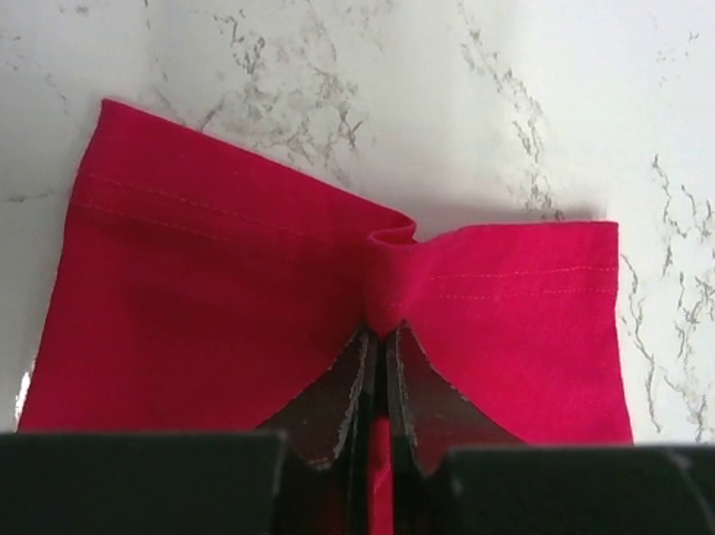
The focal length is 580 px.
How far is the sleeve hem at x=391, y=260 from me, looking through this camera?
about 0.142 meters
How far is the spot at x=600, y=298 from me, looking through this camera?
about 0.175 meters
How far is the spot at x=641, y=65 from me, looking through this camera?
about 0.170 meters
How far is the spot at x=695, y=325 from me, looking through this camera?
about 0.198 meters
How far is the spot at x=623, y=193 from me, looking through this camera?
about 0.176 meters
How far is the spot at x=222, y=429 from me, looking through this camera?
about 0.143 meters
